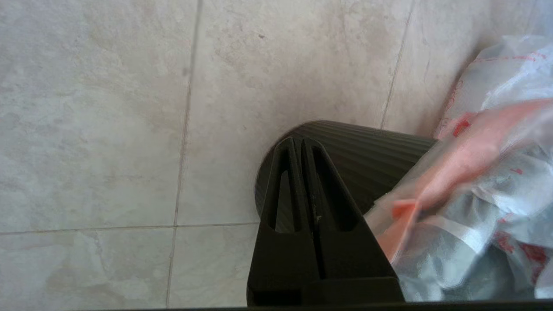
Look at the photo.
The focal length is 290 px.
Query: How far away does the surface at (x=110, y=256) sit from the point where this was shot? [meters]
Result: It's roughly 0.347 m from the lens.
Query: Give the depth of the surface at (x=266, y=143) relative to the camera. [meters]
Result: The depth is 0.389 m.
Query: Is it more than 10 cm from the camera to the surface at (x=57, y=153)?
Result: yes
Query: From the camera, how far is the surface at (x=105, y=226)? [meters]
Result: 0.336 m from the camera.
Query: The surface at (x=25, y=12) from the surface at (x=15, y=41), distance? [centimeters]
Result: I get 2.8 cm.
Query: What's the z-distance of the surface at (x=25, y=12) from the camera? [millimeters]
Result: I'd say 262 mm.
